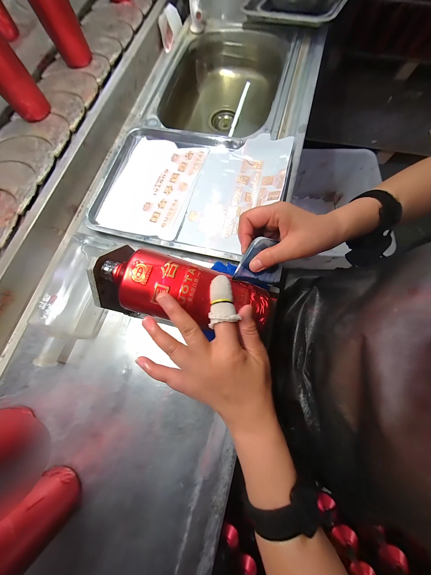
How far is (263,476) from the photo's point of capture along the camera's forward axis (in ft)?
0.616

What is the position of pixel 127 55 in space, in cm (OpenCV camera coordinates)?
(-22.3, -58.8, 48.7)

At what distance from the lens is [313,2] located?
483 mm

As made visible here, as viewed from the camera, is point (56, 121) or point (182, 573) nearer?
point (182, 573)

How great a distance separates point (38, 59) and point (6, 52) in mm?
190

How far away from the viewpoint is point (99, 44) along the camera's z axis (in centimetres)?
51.8

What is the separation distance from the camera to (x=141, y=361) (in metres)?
0.210

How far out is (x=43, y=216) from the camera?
0.389 m

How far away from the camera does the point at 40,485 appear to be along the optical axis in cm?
25.2

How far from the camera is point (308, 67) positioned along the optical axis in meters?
0.496

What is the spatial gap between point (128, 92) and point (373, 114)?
1511mm

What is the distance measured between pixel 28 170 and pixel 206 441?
637mm

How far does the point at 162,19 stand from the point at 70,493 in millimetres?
1056

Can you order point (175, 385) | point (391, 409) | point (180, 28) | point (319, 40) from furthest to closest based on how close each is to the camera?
point (180, 28), point (319, 40), point (175, 385), point (391, 409)

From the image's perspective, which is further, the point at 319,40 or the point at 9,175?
the point at 319,40

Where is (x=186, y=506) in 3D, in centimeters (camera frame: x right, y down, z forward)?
(-4.0, 30.7, 26.8)

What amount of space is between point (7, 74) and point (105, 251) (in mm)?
492

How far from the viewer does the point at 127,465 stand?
0.919ft

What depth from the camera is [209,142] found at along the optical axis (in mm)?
432

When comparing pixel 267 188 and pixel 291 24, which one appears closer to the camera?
pixel 267 188

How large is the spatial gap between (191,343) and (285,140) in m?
0.451

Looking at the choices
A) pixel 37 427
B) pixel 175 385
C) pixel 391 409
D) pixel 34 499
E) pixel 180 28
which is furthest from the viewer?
pixel 180 28

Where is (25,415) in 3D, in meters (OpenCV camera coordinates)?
(-0.301, 0.202, 0.304)
